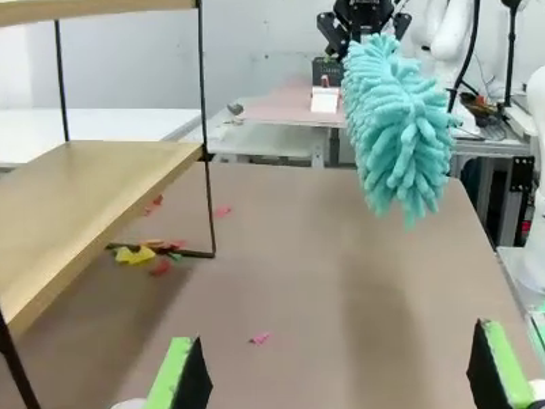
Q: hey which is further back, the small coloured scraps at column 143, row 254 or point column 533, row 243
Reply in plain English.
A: Point column 533, row 243 is further away.
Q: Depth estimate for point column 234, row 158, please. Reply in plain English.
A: It's about 2.07 metres away.
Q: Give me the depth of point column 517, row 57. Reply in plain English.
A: Somewhere near 3.12 metres.
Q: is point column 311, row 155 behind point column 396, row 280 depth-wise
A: yes
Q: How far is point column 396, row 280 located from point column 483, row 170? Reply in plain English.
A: It's about 1.62 metres.
